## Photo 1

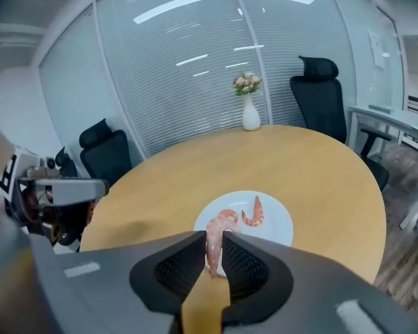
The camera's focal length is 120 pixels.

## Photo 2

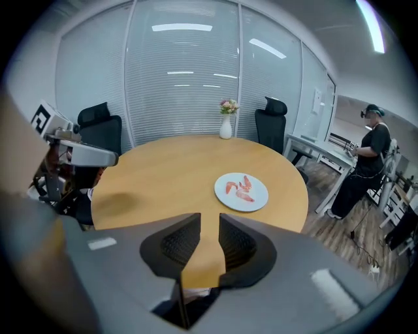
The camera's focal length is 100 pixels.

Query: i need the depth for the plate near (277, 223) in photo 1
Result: It's roughly 0.152 m from the lens.
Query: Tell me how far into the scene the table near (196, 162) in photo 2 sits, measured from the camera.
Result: Estimated at 0.422 m.
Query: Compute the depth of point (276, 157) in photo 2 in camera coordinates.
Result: The camera is 0.492 m from point (276, 157) in photo 2.
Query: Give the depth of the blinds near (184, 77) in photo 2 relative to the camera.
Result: I'd say 0.691 m.
